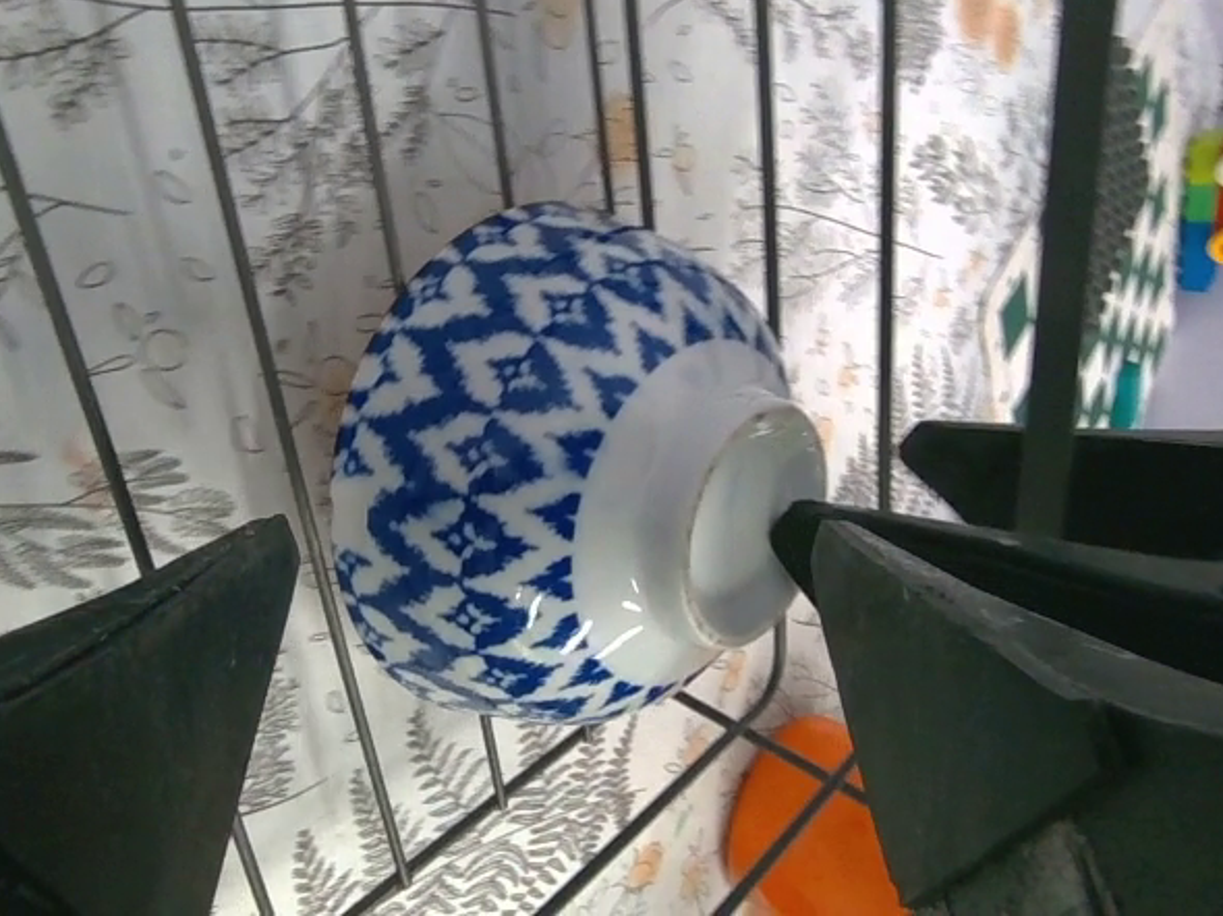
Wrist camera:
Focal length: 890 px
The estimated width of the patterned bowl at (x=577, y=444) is 8.1 cm.
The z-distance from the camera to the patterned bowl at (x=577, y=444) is 14.8 cm.
